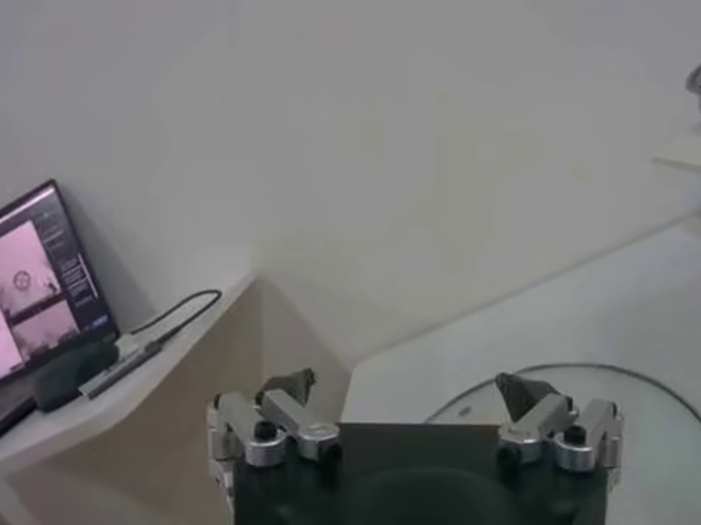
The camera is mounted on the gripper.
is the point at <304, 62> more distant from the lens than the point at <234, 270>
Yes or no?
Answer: No.
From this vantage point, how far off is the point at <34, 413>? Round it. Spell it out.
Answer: Fifty-two centimetres.
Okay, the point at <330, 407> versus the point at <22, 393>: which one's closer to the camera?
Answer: The point at <22, 393>.
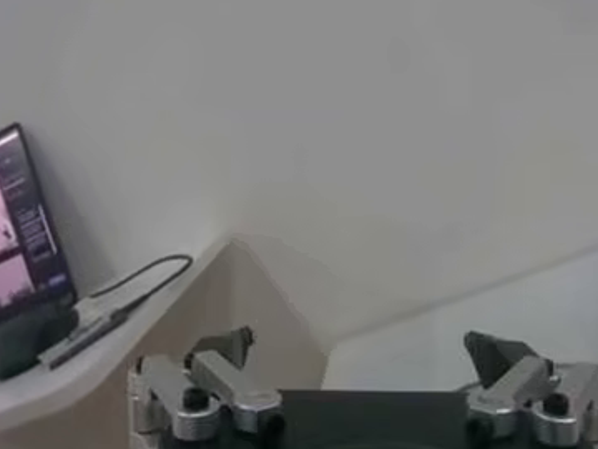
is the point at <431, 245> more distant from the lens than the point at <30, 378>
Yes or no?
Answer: Yes.
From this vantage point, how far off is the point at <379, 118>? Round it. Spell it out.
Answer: Sixty-five centimetres.
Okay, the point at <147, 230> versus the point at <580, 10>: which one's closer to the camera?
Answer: The point at <580, 10>.
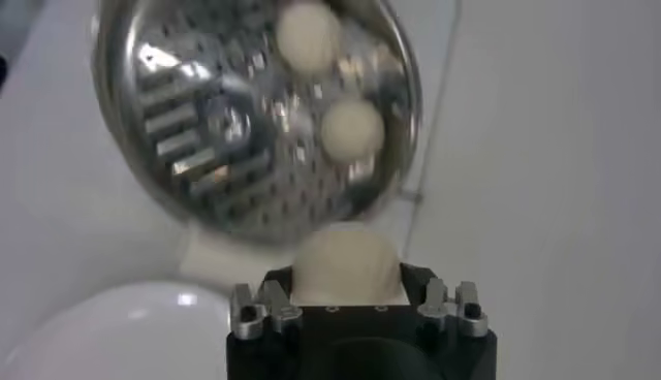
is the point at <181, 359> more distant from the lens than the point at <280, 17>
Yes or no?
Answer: Yes.
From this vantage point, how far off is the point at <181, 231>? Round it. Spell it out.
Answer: Forty-six centimetres.
